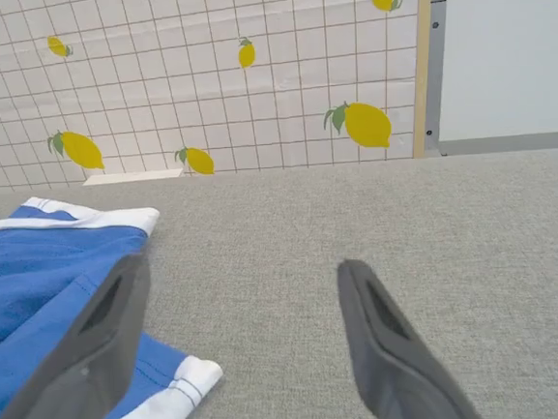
How much is the distance from the surface at (498, 289) to the surface at (192, 316)?
158 millimetres
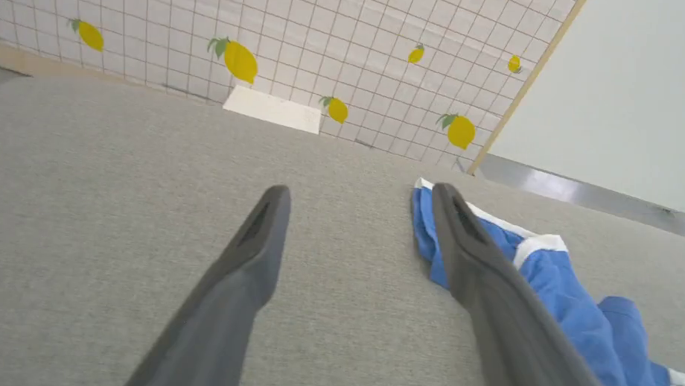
How much is the distance from the surface at (499, 267) to the shorts at (586, 317)?
226 millimetres
